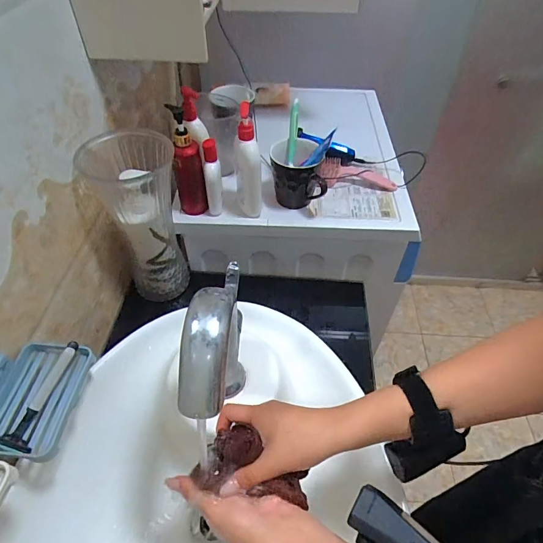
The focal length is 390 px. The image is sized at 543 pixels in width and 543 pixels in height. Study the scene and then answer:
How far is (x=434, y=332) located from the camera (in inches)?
59.57

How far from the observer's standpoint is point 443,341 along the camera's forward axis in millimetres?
1459

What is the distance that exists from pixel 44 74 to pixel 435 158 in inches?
50.83

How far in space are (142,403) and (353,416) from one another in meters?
0.319

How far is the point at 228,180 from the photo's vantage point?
79.0 cm

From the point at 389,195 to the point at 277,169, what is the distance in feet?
0.810

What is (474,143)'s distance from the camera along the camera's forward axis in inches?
53.61

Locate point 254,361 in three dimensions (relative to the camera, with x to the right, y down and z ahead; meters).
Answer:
(-0.024, 0.122, 0.524)

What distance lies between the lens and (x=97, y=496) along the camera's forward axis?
47.6 cm

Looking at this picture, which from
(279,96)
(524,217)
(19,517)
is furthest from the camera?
(524,217)

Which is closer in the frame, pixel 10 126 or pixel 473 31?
pixel 10 126

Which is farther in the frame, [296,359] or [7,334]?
[296,359]

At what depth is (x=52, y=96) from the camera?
512 millimetres

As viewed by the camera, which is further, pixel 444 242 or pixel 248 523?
pixel 444 242

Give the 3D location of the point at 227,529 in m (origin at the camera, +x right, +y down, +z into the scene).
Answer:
(-0.038, 0.221, 0.331)

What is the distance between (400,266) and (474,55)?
0.709 m

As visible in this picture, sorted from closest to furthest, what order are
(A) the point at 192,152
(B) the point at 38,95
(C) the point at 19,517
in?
(C) the point at 19,517, (B) the point at 38,95, (A) the point at 192,152

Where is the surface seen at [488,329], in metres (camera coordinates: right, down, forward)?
(0.856, 0.228, 1.524)

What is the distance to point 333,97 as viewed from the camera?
1.061m

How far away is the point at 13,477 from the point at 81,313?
1.006 feet

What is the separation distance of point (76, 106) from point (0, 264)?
0.269m

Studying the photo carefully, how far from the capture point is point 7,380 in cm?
42.6

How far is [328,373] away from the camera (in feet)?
1.700
